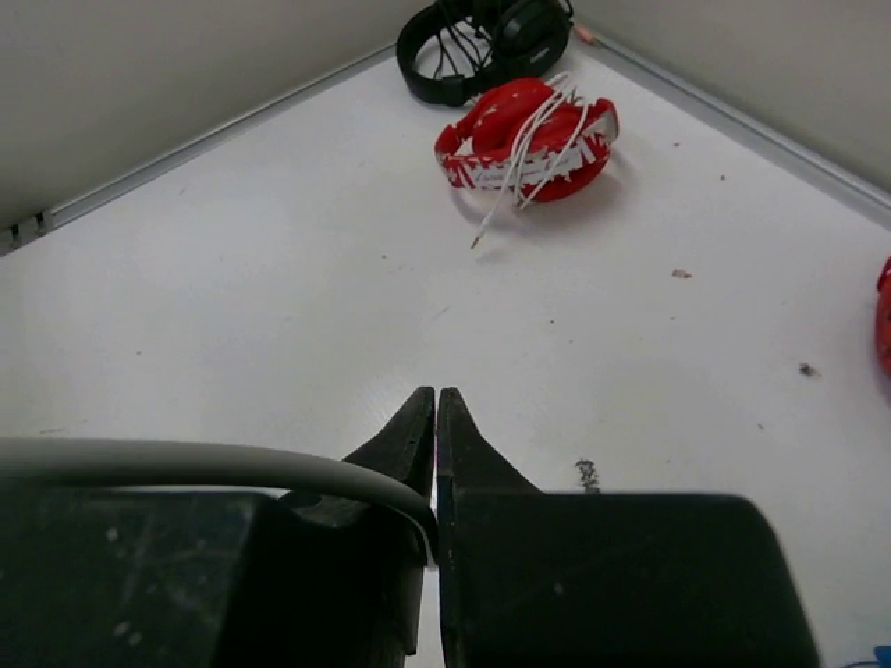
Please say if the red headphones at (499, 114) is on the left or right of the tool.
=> right
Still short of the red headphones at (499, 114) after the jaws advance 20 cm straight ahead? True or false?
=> True.
